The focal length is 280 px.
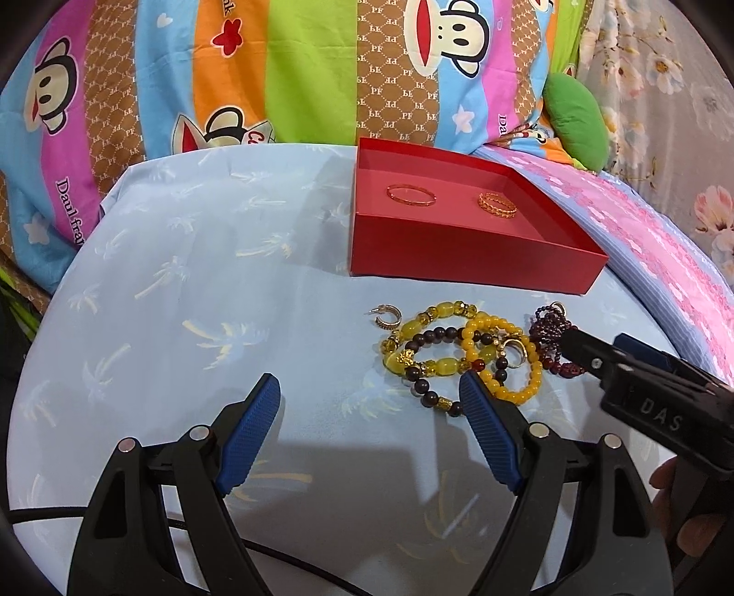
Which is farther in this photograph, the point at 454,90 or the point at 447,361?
the point at 454,90

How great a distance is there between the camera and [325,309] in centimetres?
18.1

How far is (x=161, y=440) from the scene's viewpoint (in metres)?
0.102

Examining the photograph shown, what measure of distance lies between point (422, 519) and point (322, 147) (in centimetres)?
43.4

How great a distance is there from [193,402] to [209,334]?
47 mm

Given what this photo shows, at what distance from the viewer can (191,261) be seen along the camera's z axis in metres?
0.201

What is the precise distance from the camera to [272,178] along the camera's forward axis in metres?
0.328

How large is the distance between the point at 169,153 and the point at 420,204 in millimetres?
409

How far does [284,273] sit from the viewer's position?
202 millimetres

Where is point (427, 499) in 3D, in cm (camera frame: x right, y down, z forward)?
(2.8, 9.3, 10.4)

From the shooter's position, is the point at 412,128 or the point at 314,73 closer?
the point at 314,73

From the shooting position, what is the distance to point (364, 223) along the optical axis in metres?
0.175

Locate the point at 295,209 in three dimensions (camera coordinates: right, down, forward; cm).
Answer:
(-7.3, -9.0, 27.3)

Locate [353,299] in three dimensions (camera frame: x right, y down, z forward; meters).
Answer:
(-0.009, 0.001, 0.191)

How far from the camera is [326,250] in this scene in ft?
0.747

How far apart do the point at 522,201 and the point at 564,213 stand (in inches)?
3.74

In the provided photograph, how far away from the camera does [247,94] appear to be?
317mm

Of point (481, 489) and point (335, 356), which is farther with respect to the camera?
point (335, 356)

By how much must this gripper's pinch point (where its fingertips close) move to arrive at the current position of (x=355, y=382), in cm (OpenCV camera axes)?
(-0.6, 1.1, 1.6)

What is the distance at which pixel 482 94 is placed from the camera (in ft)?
1.357

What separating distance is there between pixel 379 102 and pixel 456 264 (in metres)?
0.331

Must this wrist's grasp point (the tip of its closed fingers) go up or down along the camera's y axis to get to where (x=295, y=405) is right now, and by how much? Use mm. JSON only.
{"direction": "down", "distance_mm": 20}

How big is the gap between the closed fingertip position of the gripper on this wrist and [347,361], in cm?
2.7

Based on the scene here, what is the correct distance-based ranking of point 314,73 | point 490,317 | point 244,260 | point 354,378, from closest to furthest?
point 354,378 < point 490,317 < point 244,260 < point 314,73

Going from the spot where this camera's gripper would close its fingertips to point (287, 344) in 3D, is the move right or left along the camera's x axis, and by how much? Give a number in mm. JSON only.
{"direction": "left", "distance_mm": 46}

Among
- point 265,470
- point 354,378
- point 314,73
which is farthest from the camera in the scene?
point 314,73

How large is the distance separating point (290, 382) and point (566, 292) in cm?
25.2
